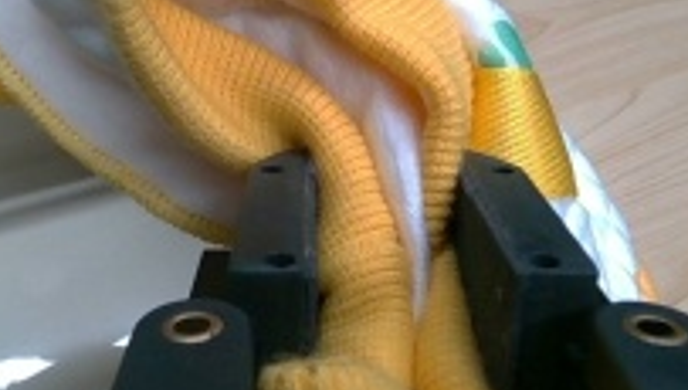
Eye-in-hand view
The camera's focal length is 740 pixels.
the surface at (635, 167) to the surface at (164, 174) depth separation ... 0.26 m.
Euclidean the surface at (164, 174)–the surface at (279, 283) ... 0.05 m.
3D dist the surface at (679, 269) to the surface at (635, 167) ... 0.06 m.
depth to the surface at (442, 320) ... 0.09 m.
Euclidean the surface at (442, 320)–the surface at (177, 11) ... 0.06 m.
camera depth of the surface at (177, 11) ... 0.10 m.
